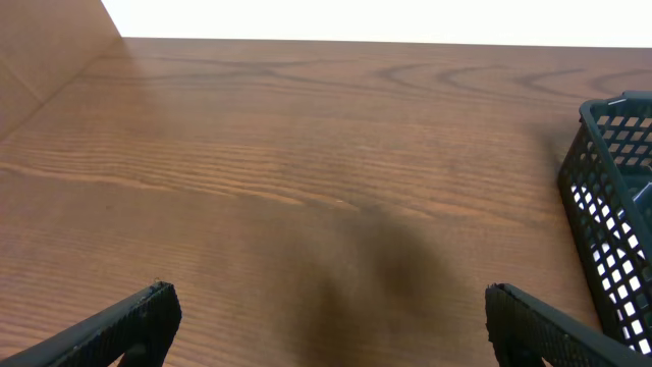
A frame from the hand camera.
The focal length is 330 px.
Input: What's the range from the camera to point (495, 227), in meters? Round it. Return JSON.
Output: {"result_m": 0.32}
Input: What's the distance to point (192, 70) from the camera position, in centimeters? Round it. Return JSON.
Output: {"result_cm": 54}
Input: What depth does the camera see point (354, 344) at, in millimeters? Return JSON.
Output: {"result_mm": 264}
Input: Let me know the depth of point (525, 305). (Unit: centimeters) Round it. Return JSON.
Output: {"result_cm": 8}
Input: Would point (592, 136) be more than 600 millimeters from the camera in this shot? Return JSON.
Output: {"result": false}
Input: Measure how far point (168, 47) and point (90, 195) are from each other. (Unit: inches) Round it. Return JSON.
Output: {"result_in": 13}
